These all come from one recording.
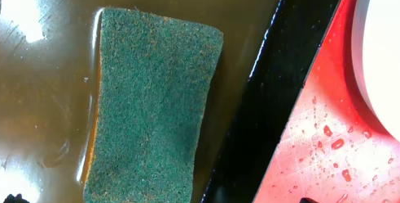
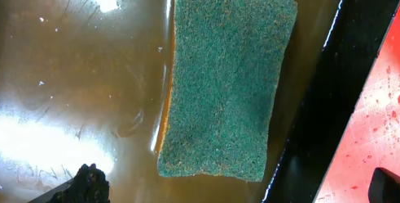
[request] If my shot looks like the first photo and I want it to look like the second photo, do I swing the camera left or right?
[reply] Left.
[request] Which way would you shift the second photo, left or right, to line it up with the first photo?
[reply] Left.
